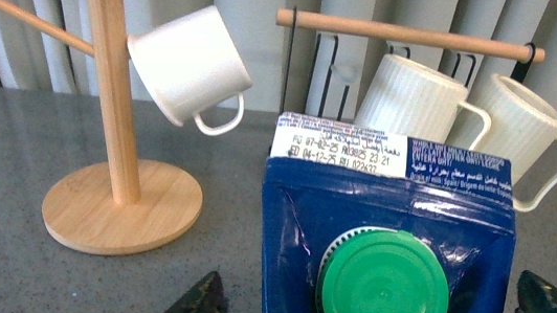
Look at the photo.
The small plain white cup at (527, 126) lies ahead of the gripper tips, along the gripper axis, by 23.2 centimeters.
In the photo, the small plain white cup at (527, 126) is found to the right of the gripper.
The axial distance from the jaws to the wooden mug tree at (124, 204) is 22.5 centimeters.
For alignment with the wooden mug tree at (124, 204), the direction of travel is left.
